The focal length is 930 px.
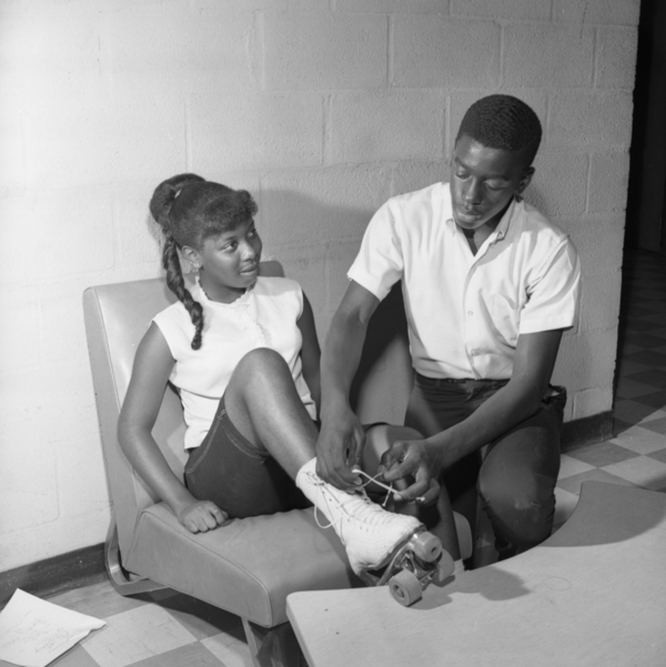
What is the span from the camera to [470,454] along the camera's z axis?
7.23 ft

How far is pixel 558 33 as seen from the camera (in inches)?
113

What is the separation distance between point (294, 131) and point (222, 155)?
22cm

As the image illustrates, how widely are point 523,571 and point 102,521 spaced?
118 cm

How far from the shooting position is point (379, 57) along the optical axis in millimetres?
2527

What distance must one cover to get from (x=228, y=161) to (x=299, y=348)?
528 mm

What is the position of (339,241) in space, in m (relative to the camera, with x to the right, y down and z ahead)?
(0.02, -0.26, 2.58)

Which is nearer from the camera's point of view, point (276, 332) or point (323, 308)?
point (276, 332)

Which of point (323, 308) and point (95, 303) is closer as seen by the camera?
point (95, 303)

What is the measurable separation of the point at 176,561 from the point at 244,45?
4.08 ft

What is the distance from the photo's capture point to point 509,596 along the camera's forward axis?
1.60 meters

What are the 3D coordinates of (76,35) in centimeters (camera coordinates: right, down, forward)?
(-57, -66, 205)

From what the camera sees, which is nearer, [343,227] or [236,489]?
[236,489]

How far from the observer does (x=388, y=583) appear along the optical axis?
1616 millimetres

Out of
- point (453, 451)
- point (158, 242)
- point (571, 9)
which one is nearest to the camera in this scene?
point (453, 451)

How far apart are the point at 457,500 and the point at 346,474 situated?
21.4 inches

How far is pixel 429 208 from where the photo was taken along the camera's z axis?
2211 millimetres

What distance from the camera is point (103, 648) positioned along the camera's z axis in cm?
208

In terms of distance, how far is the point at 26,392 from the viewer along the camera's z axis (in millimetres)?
2186

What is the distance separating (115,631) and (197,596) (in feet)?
1.14

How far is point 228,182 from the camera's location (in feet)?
7.69

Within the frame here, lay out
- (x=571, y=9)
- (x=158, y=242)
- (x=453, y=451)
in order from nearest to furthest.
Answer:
(x=453, y=451)
(x=158, y=242)
(x=571, y=9)

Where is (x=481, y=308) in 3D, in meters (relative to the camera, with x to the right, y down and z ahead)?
(0.35, -0.06, 2.17)
